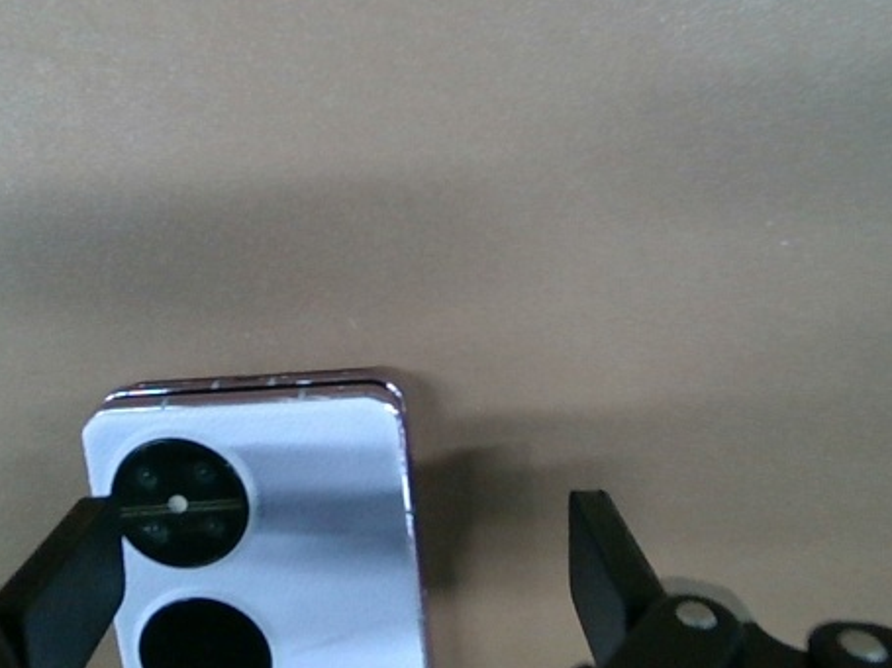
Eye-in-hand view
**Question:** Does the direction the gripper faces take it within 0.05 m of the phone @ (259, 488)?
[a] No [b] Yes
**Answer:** [b] Yes

